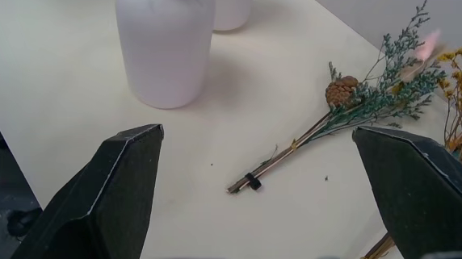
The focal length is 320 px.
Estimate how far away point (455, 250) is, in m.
0.063
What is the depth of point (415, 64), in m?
0.381
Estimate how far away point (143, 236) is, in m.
0.081
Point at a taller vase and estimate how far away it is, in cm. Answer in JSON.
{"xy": [165, 3], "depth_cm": 22.7}
